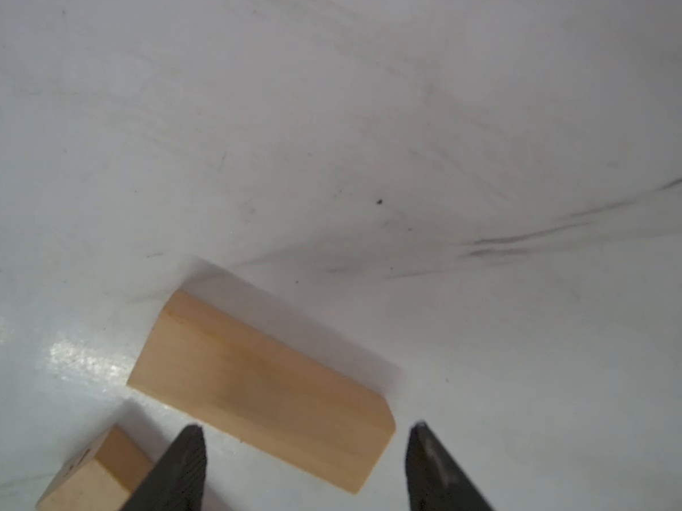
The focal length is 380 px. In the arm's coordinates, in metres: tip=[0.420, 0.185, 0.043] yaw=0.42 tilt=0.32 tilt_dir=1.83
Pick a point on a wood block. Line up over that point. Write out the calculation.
Wood block: pixel (212, 366)
Going straight down, the gripper lands at: (296, 405)
Offset right in the picture ≈ -0.023 m
Offset up in the picture ≈ 0.012 m
Picture right, in the arm's axes = (cos(yaw), sin(yaw)) = (cos(0.42), sin(0.42)) = (0.913, 0.408)
Picture up, in the arm's axes = (-sin(yaw), cos(yaw)) = (-0.408, 0.913)
Move = offset right · picture right + offset up · picture up = -0.023 · (0.913, 0.408) + 0.012 · (-0.408, 0.913) = (-0.026, 0.002) m
Target = tip + move = (0.420, 0.185) + (-0.026, 0.002) = (0.394, 0.187) m
Distance to move = √((-0.026)² + 0.002²) = 0.026 m
Lined up already (within 0.02 m)? 0.026 ≥ 0.02, so no
